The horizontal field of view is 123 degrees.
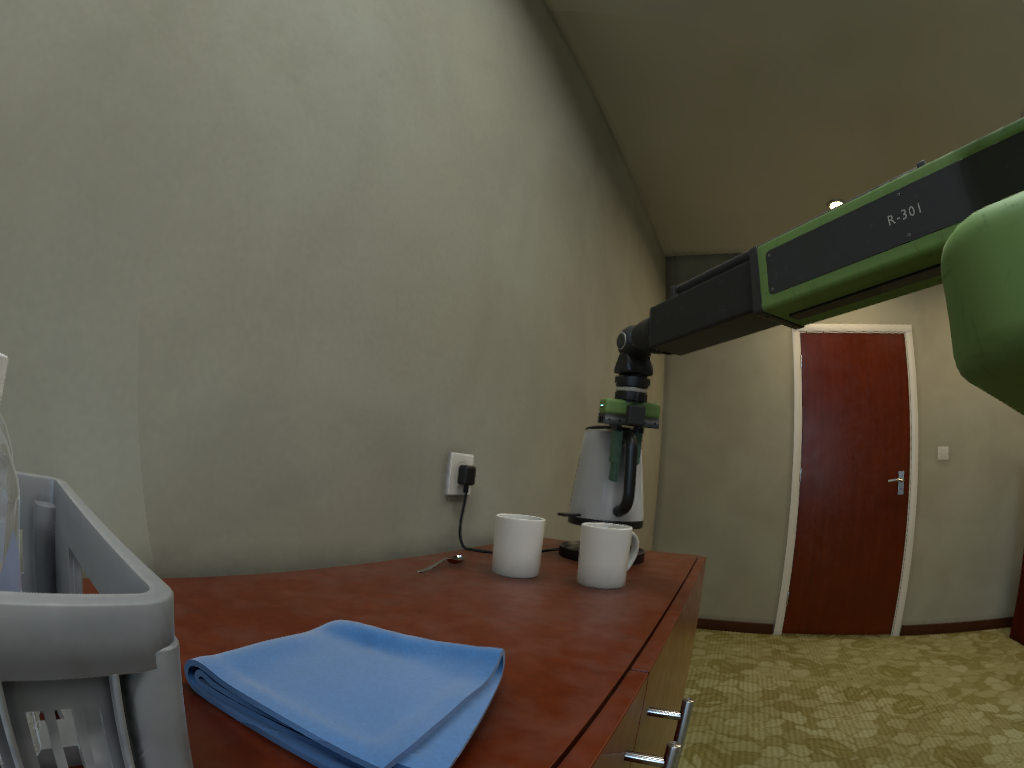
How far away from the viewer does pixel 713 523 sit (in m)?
2.81

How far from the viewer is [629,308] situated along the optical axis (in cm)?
223.6

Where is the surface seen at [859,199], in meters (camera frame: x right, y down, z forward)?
(0.374, -0.199, 0.391)

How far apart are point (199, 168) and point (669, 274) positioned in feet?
10.75

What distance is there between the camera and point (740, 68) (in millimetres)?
1502

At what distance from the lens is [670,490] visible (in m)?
2.99

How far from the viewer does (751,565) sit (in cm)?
263.2

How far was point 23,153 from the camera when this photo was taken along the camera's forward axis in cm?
24.1

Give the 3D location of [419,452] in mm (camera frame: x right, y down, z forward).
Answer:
(-164, 122, 829)

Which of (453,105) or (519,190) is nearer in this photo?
(453,105)

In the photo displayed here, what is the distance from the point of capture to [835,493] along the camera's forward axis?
97.59 inches

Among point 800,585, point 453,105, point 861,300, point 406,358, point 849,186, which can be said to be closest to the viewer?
point 861,300

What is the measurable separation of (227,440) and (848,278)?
721 millimetres

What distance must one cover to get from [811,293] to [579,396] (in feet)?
3.72

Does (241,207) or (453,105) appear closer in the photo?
(241,207)

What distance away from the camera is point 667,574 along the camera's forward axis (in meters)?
0.79

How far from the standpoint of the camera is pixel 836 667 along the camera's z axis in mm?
1778

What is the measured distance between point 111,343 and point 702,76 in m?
2.13

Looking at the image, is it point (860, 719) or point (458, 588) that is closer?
point (458, 588)

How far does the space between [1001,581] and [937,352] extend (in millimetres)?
1647

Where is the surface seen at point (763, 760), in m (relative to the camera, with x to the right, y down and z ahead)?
(0.853, 1.277, 1.099)

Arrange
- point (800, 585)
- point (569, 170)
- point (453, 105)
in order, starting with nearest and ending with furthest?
point (453, 105)
point (569, 170)
point (800, 585)

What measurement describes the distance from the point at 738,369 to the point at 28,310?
3305mm
